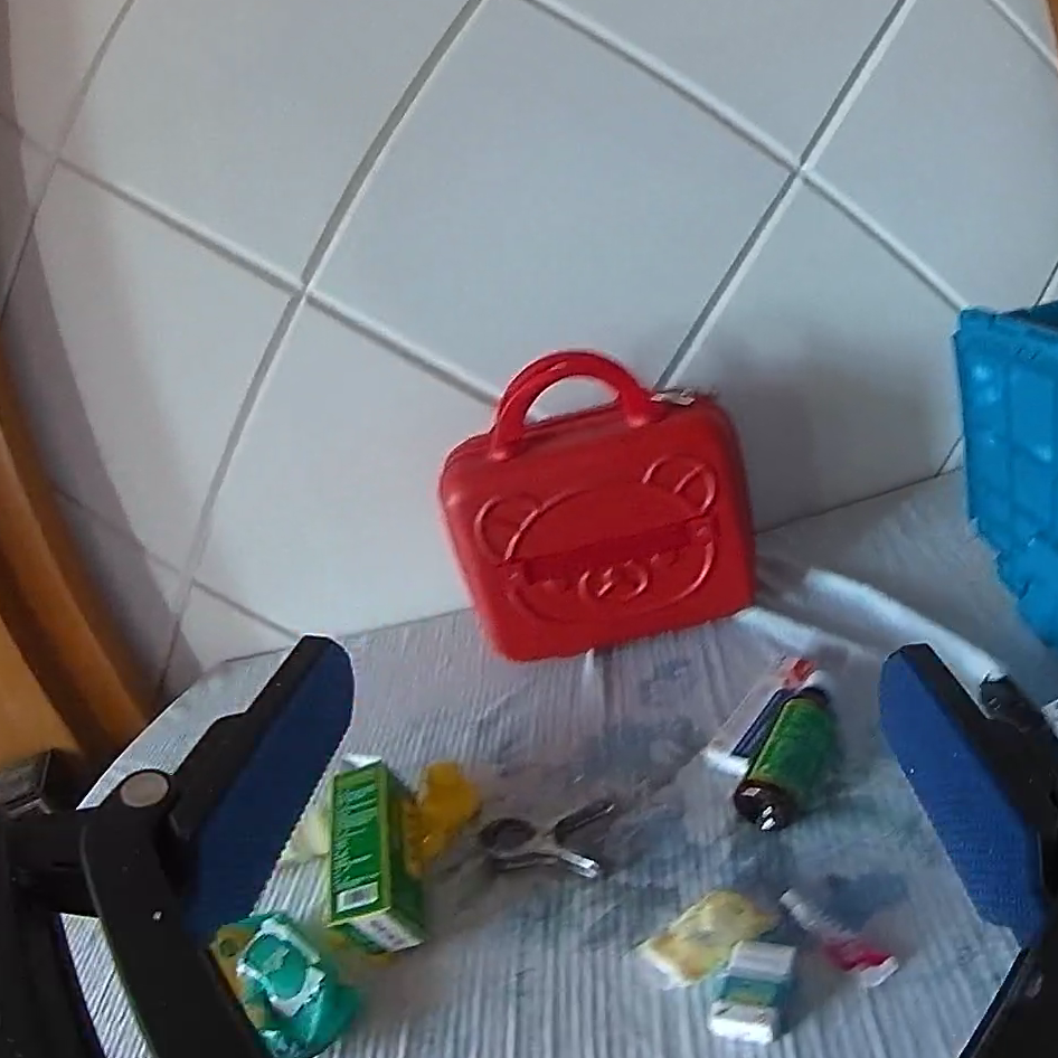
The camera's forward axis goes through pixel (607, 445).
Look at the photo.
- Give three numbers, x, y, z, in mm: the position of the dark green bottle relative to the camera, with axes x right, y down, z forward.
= (126, 217, 449)
